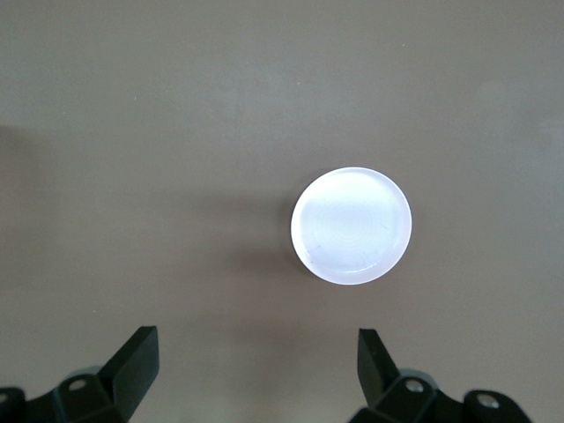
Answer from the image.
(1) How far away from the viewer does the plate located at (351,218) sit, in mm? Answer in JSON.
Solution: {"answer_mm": 536}
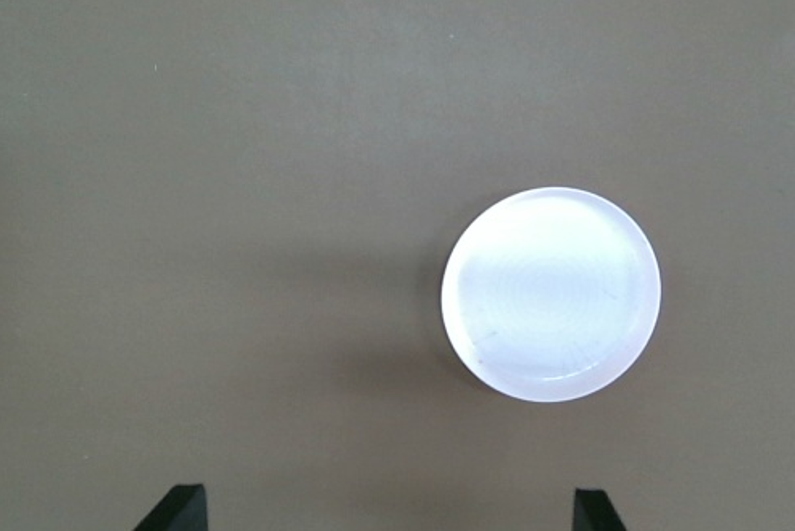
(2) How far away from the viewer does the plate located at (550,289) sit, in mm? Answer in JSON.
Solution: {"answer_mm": 541}
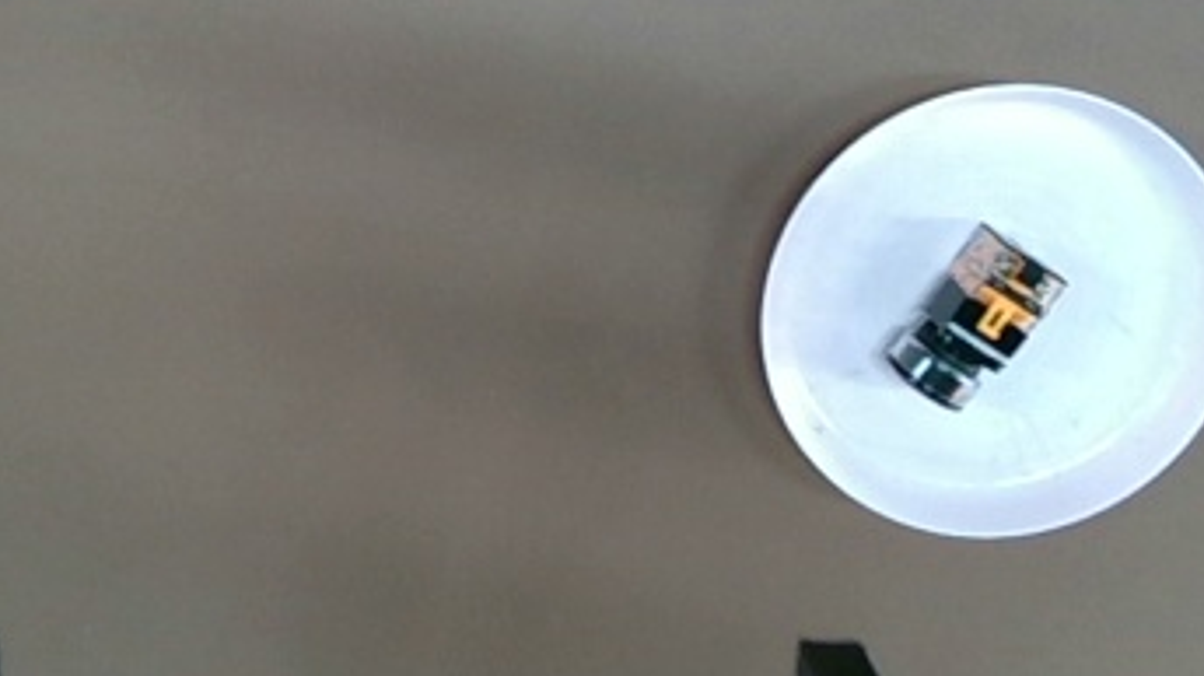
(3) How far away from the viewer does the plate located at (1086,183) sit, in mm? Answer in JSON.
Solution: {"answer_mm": 528}
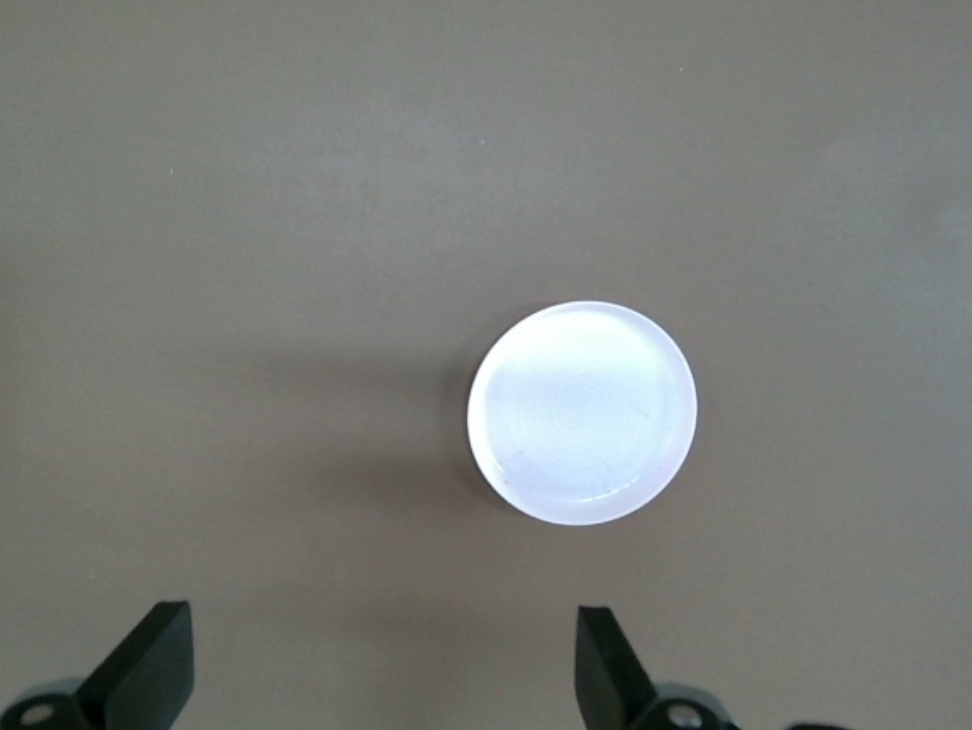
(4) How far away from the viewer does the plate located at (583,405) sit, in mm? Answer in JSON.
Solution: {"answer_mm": 542}
